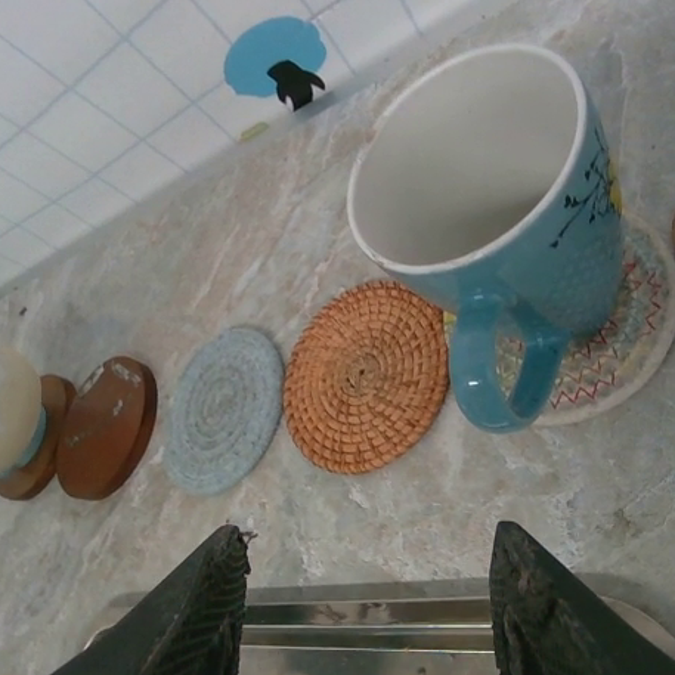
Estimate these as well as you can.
| the glossy blue mug physical width | 6.9 centimeters |
| true length of the glossy blue mug | 11.3 centimeters |
| deeper object, the round wooden coaster at <111, 415> vs the glossy blue mug | the round wooden coaster |
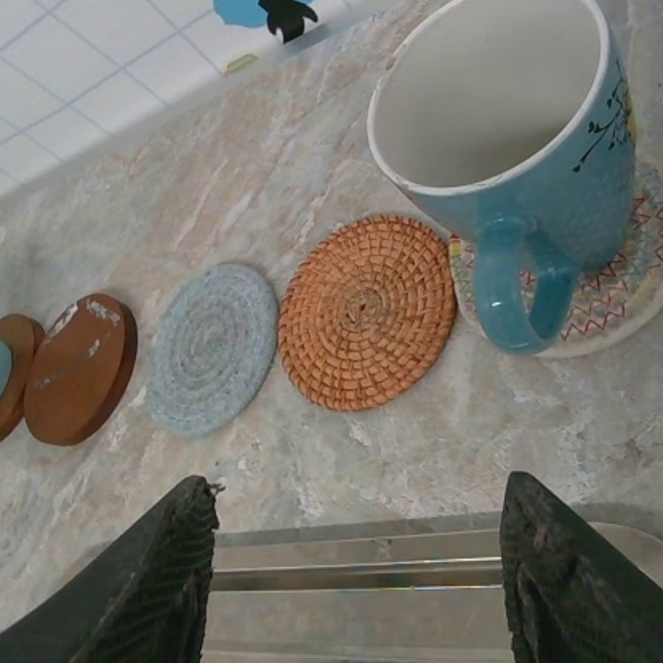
| the pale blue cup at <500, 117> physical width | 6.9 centimeters |
| true length of the pale blue cup at <500, 117> | 11.6 centimeters |
| deeper object, the grey-blue coaster at <215, 346> vs the pale blue cup at <500, 117> | the grey-blue coaster |
